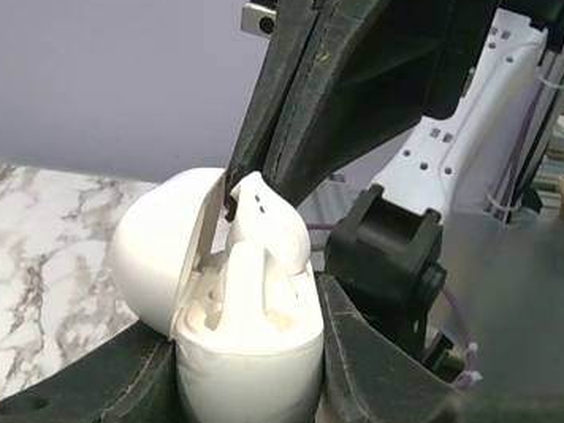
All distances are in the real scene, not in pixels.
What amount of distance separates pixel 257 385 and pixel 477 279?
62.2 centimetres

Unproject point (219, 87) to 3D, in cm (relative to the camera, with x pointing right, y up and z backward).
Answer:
(-7.2, 14.2, -71.4)

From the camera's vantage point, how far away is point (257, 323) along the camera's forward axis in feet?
0.311

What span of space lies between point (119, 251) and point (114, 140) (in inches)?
26.26

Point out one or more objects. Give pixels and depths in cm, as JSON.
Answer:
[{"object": "earbud", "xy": [252, 255], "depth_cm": 10.7}]

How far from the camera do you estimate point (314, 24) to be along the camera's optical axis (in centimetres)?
14.3

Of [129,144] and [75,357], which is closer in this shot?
[75,357]

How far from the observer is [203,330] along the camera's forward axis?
9.4 centimetres

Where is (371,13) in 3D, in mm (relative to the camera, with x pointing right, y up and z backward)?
(21, 45, -142)

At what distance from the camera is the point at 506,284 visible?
0.674 meters

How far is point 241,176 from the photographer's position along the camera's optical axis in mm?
136

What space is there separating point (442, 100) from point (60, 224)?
501 mm

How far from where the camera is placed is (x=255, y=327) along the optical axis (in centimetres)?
9.4

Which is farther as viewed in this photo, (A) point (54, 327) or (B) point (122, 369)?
(A) point (54, 327)

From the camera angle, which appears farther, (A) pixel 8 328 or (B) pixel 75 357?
(A) pixel 8 328

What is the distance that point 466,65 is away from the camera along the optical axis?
0.185 meters

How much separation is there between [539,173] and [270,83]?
886 mm

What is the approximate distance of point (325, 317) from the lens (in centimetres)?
11.3
